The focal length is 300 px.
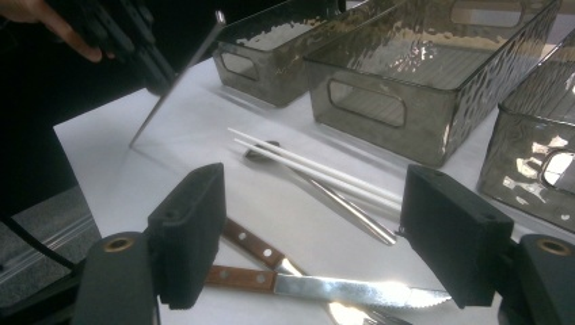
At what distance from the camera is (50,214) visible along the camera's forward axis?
1.30 meters

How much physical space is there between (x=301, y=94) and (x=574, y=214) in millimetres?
292

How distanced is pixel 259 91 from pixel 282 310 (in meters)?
0.28

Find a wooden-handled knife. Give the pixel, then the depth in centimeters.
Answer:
(353, 290), 18.5 centimeters

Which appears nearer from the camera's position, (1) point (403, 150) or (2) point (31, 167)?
(1) point (403, 150)

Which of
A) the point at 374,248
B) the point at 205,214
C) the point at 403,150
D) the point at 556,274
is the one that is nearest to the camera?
the point at 556,274

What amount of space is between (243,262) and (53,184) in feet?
4.72

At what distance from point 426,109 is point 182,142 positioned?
274mm

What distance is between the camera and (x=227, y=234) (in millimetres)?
231

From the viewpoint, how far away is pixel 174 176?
12.42 inches

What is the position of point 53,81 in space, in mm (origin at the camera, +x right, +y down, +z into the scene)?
(-863, -300, 1080)

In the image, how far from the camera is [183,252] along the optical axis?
0.220 feet

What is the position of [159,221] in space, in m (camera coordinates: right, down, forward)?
(-0.029, 0.013, 0.067)

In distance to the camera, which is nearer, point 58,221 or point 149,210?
point 149,210

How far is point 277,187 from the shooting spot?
0.28 metres

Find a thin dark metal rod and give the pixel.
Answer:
(193,58)

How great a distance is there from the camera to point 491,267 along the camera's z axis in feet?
0.21

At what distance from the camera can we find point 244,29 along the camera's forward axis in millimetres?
465

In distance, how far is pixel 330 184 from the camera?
0.873 ft
